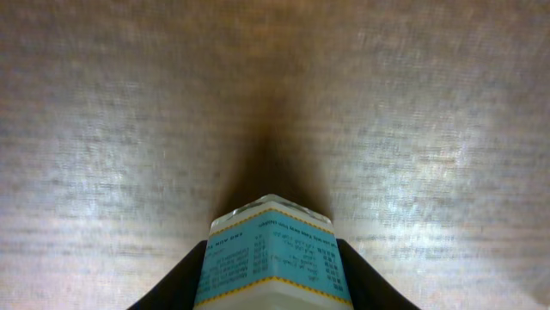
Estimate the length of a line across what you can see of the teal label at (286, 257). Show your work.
Actual span ~ 3.8 cm
Edges: (204, 257), (339, 257)
Span in pixels = 339 - 204 = 135 px
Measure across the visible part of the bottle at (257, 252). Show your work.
Actual span ~ 3.8 cm
Edges: (205, 252), (338, 252)
Span in pixels = 338 - 205 = 133 px
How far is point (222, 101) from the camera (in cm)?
7.0
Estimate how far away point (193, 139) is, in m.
0.076
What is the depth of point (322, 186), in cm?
8.6
